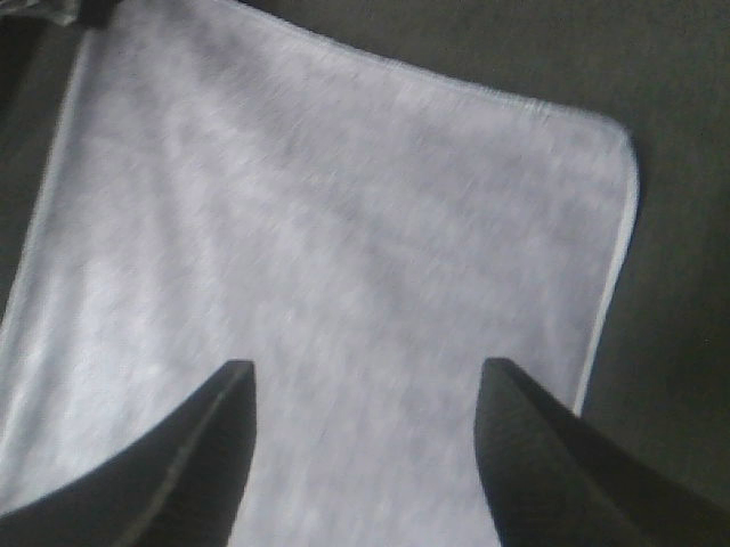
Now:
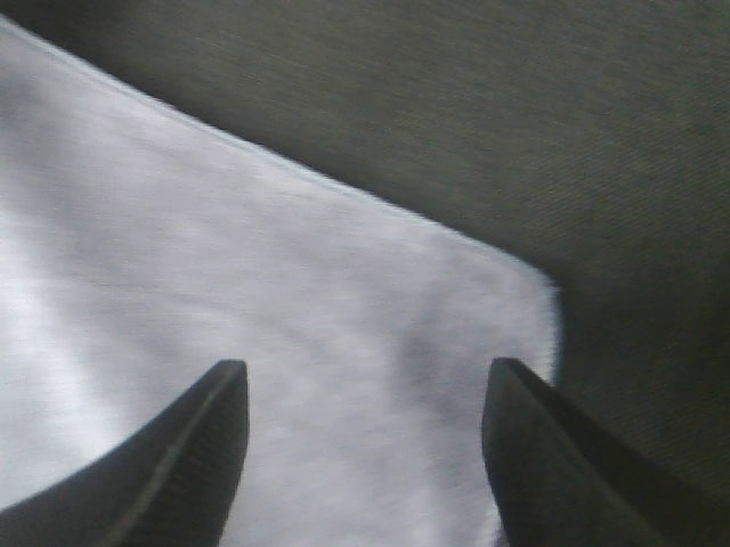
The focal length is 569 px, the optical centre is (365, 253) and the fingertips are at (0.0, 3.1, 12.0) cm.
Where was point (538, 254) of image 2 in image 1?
[615, 105]
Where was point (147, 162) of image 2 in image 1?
[324, 87]
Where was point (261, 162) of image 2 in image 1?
[402, 76]
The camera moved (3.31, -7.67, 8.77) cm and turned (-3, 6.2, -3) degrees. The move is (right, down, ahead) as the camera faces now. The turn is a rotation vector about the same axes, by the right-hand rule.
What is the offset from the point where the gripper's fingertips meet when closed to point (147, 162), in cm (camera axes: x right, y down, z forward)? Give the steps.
Same point in image 1: (324, 87)
Lens distortion: small
Corrected for the turn = (324, 87) rotated by (3, -6.2, 3) degrees = (270, 48)
Parallax in x = 270 - 147 = 123 px
Pixels from centre = 270 - 365 = -95 px
Depth = (focal length · move right - pixels from centre · move ahead) / parallax = (569 · 3.31 - (-95) · 8.77) / 123 = (1883.39 - (-833.15)) / 123 = 2716.54 / 123 = 22.1 cm
Right of the camera = (x - centre x) · depth / focal length = (147 - 365) · 22.1 / 569 = -8.5 cm
Down from the camera = (y - centre y) · depth / focal length = (162 - 253) · 22.1 / 569 = -3.5 cm
Offset = (right, down, depth) - fingertips = (-8.5, -3.5, 22.1) - (0.0, 3.1, 12.0) = (-8.5, -6.6, 10.1) cm
Between the fingers? no
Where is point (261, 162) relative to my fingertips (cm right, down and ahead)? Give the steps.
Same point in image 1: (402, 76)
Lens distortion: small
Corrected for the turn = (402, 76) rotated by (3, -6.2, 3) degrees = (351, 44)
Parallax in y = 44 - 162 = -118 px
Pixels from centre = 44 - 253 = -209 px
Depth = (focal length · move down - pixels from centre · move ahead) / parallax = (569 · (-7.67) - (-209) · 8.77) / (-118) = (-4364.23 - (-1832.93)) / (-118) = -2531.3 / (-118) = 21.5 cm
Right of the camera = (x - centre x) · depth / focal length = (261 - 365) · 21.5 / 569 = -3.9 cm
Down from the camera = (y - centre y) · depth / focal length = (162 - 253) · 21.5 / 569 = -3.4 cm
Offset = (right, down, depth) - fingertips = (-3.9, -3.4, 21.5) - (0.0, 3.1, 12.0) = (-3.9, -6.5, 9.5) cm
Between the fingers? no
